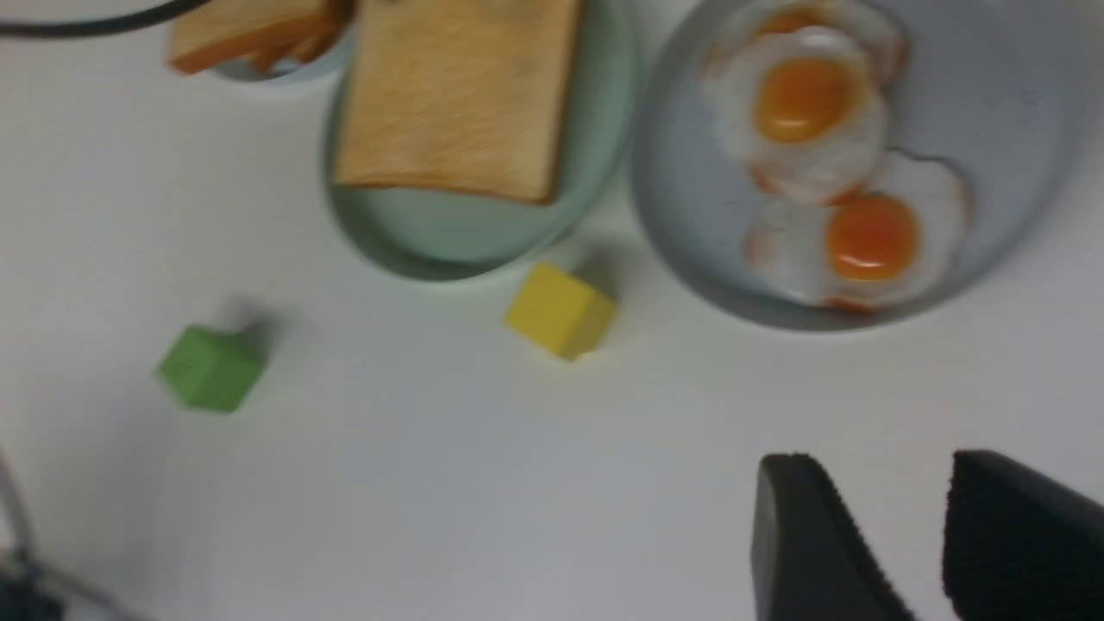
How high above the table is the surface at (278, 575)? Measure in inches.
around 0.0 inches
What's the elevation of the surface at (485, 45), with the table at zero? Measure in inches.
around 1.6 inches
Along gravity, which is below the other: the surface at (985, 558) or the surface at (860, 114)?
the surface at (860, 114)
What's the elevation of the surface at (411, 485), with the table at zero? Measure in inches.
around 0.0 inches
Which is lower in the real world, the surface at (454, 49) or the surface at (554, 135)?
the surface at (554, 135)
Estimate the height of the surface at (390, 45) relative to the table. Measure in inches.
around 1.7 inches
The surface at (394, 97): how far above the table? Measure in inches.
around 1.6 inches
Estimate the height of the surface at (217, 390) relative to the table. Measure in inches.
around 0.9 inches
